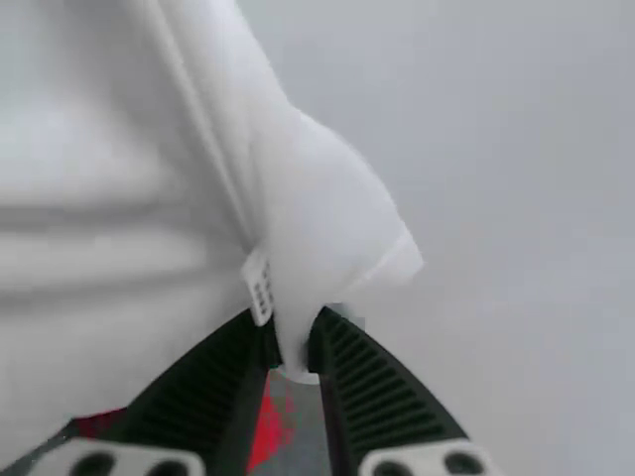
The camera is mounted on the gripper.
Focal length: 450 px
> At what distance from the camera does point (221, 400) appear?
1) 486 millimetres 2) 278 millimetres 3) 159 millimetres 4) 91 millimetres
4
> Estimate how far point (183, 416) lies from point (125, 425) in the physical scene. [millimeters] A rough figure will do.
10 millimetres.
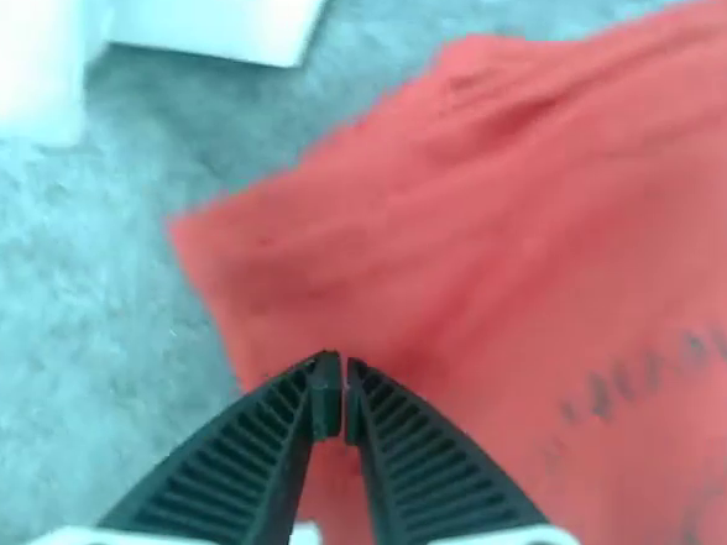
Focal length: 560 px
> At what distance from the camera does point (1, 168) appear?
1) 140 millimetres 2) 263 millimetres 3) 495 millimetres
1
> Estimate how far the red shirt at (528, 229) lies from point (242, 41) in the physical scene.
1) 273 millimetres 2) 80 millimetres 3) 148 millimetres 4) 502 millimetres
2
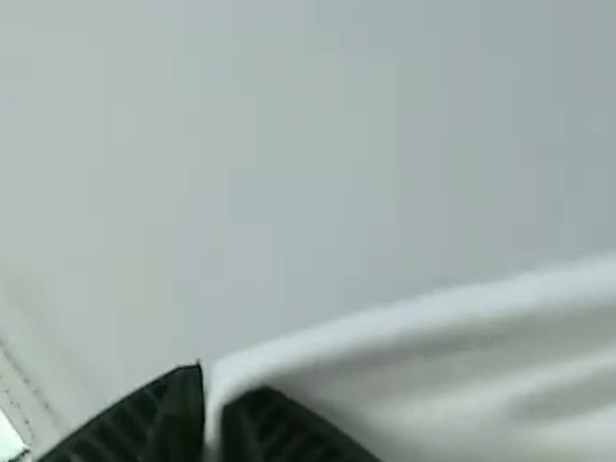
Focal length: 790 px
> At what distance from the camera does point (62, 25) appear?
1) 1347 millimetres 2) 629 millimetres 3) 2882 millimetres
2
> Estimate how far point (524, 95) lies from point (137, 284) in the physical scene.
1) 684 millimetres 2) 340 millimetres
2
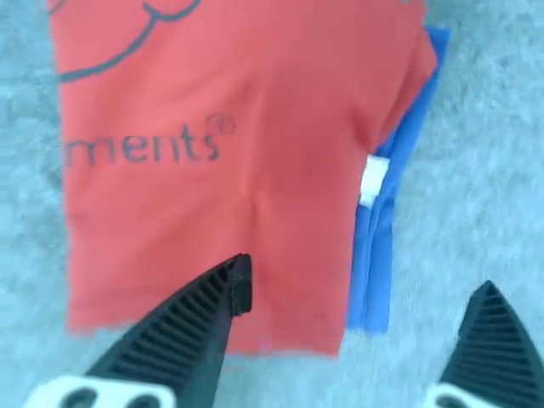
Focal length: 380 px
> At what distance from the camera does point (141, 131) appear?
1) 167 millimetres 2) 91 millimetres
1
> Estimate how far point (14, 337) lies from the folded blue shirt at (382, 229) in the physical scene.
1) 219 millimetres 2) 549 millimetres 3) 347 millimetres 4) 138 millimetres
1
